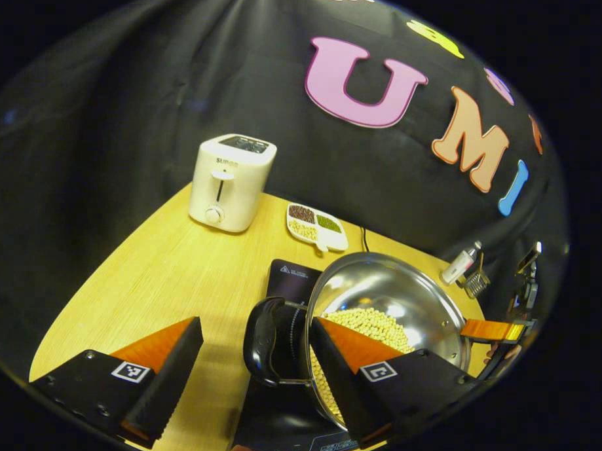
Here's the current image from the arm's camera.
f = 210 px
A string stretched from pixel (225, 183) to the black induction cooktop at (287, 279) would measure 7in.
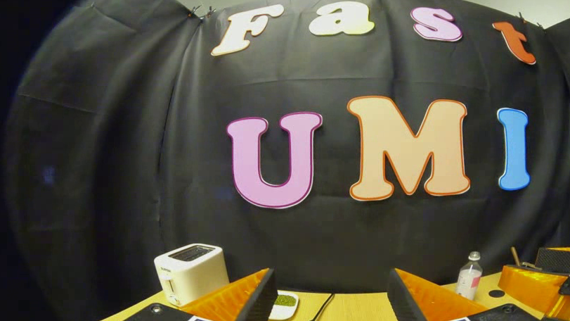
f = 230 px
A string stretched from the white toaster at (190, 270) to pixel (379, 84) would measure 28in.
